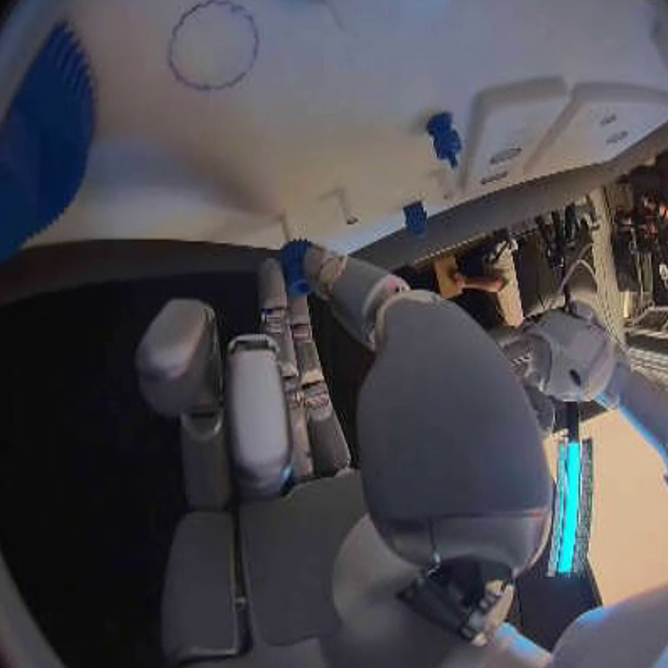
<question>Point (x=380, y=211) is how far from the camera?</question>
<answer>about 194 millimeters</answer>
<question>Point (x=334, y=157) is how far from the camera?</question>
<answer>about 105 millimeters</answer>
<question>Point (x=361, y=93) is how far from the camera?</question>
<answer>about 70 millimeters</answer>
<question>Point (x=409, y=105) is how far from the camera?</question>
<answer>about 79 millimeters</answer>
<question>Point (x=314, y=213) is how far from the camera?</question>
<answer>about 156 millimeters</answer>
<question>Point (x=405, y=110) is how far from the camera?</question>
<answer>about 82 millimeters</answer>
